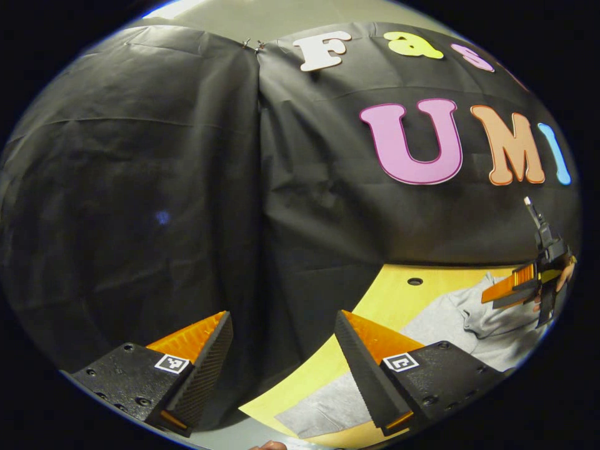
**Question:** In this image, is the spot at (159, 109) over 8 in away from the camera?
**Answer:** yes

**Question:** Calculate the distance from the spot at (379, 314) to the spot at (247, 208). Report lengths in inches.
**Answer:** As the crow flies, the spot at (379, 314) to the spot at (247, 208) is 19.3 in.

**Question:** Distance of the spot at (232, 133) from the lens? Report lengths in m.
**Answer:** The spot at (232, 133) has a depth from the camera of 0.507 m.

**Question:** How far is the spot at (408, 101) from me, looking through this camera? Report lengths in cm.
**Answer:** The depth of the spot at (408, 101) is 45.3 cm.

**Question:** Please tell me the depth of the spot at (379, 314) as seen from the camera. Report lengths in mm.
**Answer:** Relative to the camera, the spot at (379, 314) sits at a depth of 410 mm.

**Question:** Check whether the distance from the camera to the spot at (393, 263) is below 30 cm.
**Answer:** no

